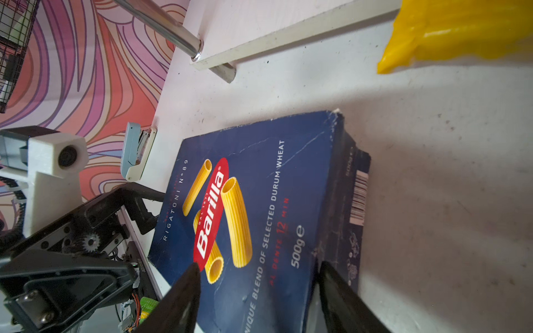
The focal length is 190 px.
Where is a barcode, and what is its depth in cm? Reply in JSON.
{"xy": [361, 176], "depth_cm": 12.6}
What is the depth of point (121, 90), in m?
0.552
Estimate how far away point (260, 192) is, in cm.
12.1
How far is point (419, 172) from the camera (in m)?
0.128
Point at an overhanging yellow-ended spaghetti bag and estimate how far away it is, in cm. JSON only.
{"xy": [441, 29], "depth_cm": 6.3}
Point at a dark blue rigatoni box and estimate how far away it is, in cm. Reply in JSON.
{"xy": [297, 164], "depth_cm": 10.7}
